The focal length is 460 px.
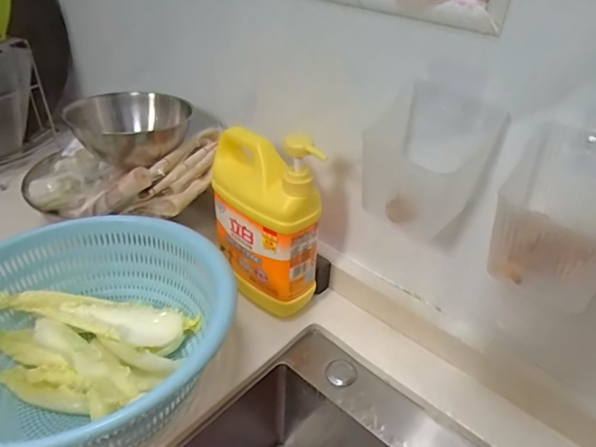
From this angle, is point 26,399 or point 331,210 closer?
point 26,399

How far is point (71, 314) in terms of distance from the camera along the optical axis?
53.6 cm

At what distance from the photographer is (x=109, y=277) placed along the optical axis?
23.04 inches

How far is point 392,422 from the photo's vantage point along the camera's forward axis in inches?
19.84

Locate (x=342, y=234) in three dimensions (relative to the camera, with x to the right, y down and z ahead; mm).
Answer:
(60, 14, 616)

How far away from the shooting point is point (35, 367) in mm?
492

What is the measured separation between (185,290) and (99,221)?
0.446ft

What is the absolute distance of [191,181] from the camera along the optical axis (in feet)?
2.05

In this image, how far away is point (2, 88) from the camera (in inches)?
32.47

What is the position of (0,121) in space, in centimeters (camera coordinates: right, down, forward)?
(-53.5, -18.4, 82.1)

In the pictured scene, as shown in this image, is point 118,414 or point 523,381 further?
point 523,381

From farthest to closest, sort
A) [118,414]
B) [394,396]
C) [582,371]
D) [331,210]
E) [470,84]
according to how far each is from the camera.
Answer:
[331,210], [394,396], [582,371], [470,84], [118,414]

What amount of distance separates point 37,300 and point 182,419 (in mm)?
220

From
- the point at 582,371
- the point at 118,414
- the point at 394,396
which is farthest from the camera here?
the point at 394,396

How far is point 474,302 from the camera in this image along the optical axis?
512 millimetres

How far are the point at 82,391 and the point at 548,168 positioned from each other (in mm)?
506

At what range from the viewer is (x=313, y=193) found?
49.3 cm

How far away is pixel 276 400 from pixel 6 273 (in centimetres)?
36.1

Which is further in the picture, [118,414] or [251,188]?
[251,188]

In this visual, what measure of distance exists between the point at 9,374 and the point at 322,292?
15.17 inches

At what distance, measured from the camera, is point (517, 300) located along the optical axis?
0.48 metres

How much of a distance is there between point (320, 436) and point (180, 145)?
18.22 inches

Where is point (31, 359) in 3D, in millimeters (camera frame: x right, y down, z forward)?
(-301, 154, 515)
